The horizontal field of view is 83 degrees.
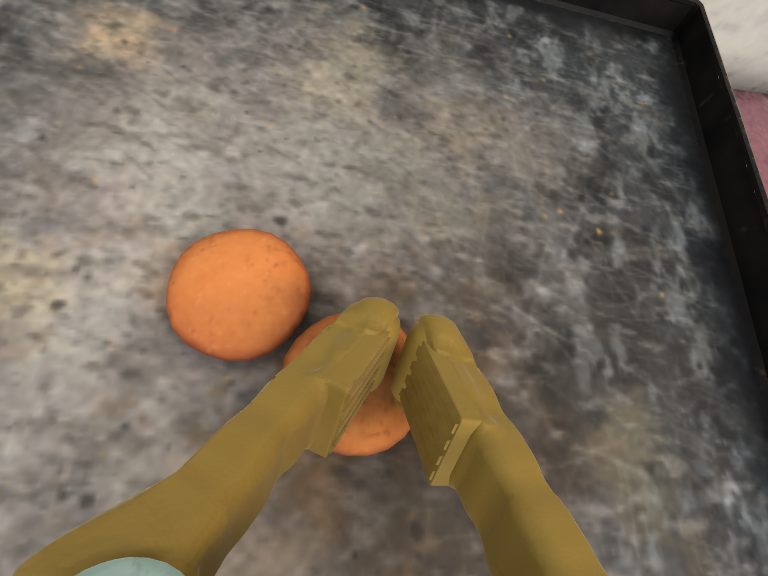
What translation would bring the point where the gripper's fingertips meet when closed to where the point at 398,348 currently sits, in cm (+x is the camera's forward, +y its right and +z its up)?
(1.0, 0.1, -0.3)

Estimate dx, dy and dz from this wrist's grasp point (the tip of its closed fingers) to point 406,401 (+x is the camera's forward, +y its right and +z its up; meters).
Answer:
(-0.012, 0.003, -0.014)

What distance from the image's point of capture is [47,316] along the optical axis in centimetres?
13.8

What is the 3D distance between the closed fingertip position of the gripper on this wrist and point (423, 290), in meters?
0.038

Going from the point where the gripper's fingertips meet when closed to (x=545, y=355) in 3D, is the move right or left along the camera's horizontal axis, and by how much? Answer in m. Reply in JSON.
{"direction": "right", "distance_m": 0.058}

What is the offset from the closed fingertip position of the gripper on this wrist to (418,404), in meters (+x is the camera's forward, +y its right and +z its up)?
(-0.020, 0.005, -0.013)

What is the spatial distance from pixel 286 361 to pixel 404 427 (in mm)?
43

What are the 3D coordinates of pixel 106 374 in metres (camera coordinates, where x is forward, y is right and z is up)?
(0.135, -0.086, -0.027)

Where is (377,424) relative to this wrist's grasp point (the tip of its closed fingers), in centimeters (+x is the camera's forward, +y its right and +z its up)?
(-0.1, -0.6, -2.4)

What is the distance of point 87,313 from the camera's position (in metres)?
0.141

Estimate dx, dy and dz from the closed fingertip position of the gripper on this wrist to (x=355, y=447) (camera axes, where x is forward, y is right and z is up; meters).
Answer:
(-0.002, -0.012, -0.031)

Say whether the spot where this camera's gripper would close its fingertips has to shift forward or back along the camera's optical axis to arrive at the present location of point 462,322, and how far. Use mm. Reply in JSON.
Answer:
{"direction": "forward", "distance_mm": 30}

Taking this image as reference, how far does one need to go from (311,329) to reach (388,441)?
0.142 ft

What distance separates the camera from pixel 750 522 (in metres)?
0.155

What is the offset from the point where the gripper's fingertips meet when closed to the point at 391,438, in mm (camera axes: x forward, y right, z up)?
(1, -1, -29)

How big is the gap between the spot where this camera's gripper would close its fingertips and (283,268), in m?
0.047

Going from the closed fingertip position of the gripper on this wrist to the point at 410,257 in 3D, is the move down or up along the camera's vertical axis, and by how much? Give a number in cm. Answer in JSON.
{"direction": "up", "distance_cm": 3.0}

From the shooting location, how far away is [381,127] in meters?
0.195

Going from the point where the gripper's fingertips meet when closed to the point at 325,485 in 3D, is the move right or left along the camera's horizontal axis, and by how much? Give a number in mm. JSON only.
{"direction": "left", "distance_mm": 22}

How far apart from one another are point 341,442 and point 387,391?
0.068 ft
